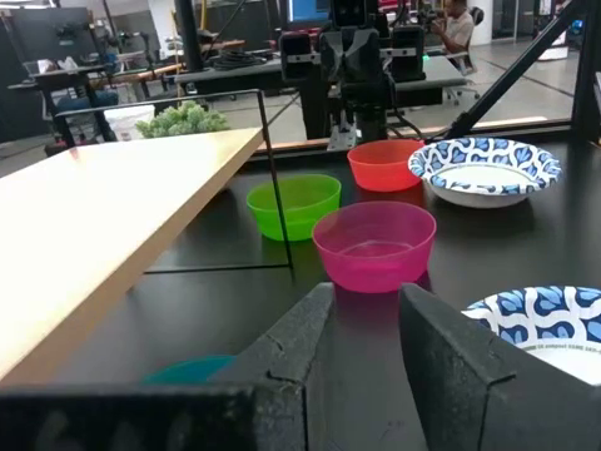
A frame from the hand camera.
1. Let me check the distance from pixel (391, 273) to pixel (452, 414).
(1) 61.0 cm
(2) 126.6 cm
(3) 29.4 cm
(3) 29.4 cm
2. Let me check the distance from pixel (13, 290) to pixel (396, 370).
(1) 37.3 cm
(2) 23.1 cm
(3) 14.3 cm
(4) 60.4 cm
(2) 23.1 cm
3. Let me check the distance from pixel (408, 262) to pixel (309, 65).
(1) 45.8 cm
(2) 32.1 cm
(2) 32.1 cm
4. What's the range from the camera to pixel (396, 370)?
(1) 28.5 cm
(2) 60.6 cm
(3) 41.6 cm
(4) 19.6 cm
(1) 28.5 cm
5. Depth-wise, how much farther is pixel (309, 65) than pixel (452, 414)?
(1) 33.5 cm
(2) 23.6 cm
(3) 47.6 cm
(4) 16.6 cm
(3) 47.6 cm
